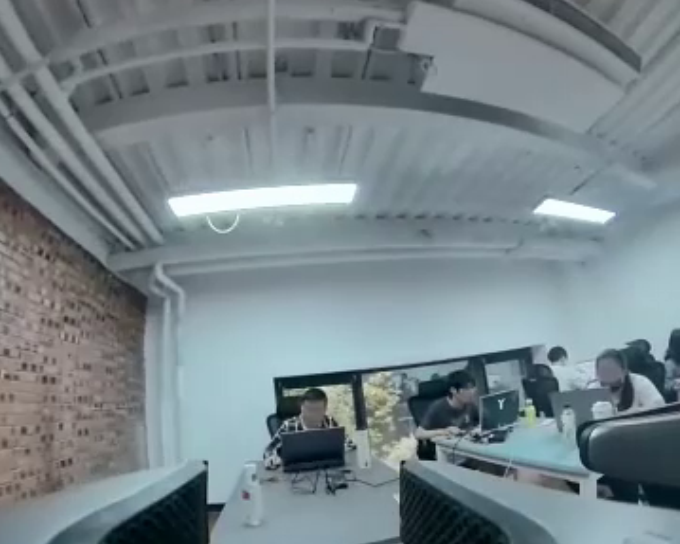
1. Compute the depth of pixel column 544, row 264 in camera coordinates. In m, please.
~3.96 m.
2. distance from pixel column 127, row 313 to pixel column 271, row 412 (m)?
~1.71 m.
3. the depth at pixel column 148, row 207 (m)?
~2.28 m.
4. depth of pixel column 127, row 313
In m, please.
~2.23 m.
5. What's nearer the camera in this picture, pixel column 114, row 211 or pixel column 535, row 319?
Pixel column 114, row 211.
6. Can you tell how far pixel column 271, row 412 is from the camera (m)?
~2.50 m.
